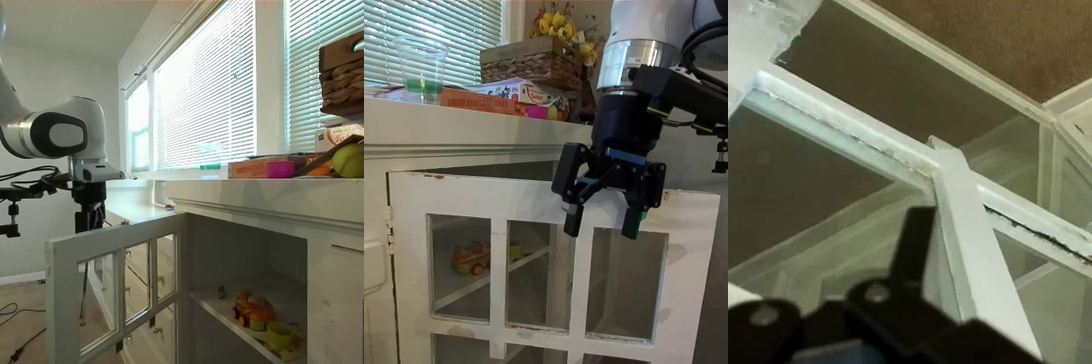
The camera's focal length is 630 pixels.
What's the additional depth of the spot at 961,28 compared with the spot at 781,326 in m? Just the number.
0.924
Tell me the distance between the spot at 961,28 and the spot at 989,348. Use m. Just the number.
0.983
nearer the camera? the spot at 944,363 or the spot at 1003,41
spot at 944,363
